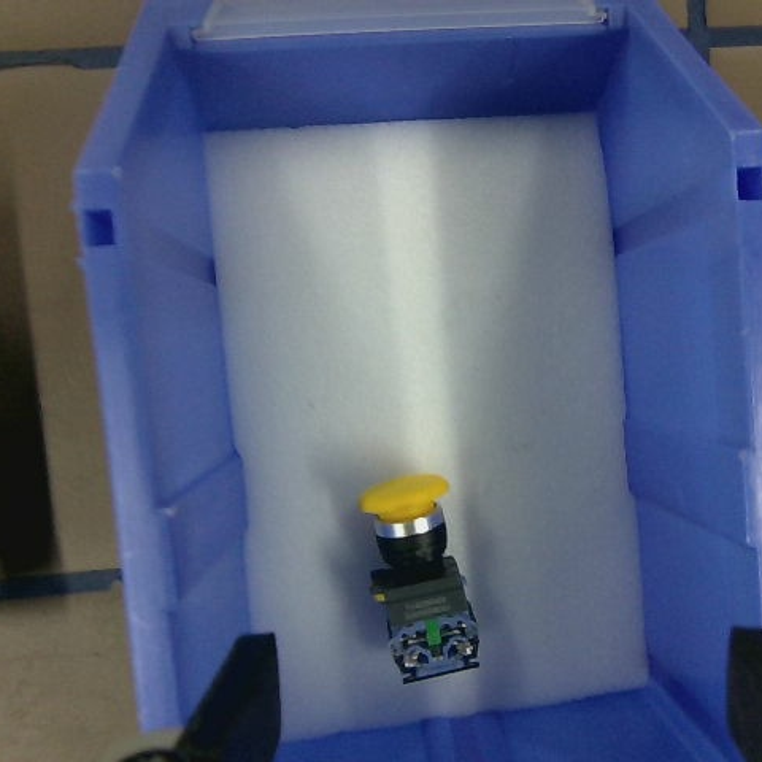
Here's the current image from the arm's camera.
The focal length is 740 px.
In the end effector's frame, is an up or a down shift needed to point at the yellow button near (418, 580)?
Down
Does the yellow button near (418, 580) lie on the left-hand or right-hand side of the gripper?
Left
